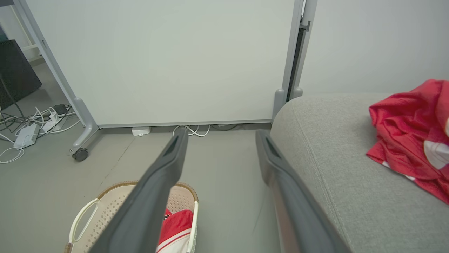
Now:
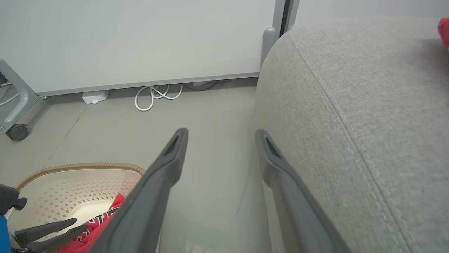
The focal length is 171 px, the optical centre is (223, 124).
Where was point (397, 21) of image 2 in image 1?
[359, 100]
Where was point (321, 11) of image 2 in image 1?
[318, 78]
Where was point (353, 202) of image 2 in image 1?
[316, 197]
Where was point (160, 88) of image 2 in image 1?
[192, 127]
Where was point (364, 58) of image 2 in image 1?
[330, 126]
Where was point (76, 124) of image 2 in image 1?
[126, 151]
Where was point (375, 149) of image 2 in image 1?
[327, 173]
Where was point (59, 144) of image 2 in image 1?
[113, 166]
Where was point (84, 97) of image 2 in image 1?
[133, 130]
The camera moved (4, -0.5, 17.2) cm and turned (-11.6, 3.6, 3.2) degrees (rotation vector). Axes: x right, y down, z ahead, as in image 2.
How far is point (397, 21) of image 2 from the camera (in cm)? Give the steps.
In image 1: (359, 100)
Lens distortion: too large to triangulate
Depth by eye ≈ 24.1 cm
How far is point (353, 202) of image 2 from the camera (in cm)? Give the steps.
In image 1: (316, 197)
Lens distortion: small
Corrected for the turn = (316, 197) rotated by (11.6, -3.6, -3.2) degrees = (300, 153)
Parallax in x = 300 - 353 = -53 px
Pixels from centre = 300 - 223 = 77 px
Depth = (focal length * move right - pixels from centre * move ahead) / parallax = (171 * 4 - 77 * 17.2) / (-53) = (684 - 1324.4) / (-53) = -640.4 / (-53) = 12.1 cm
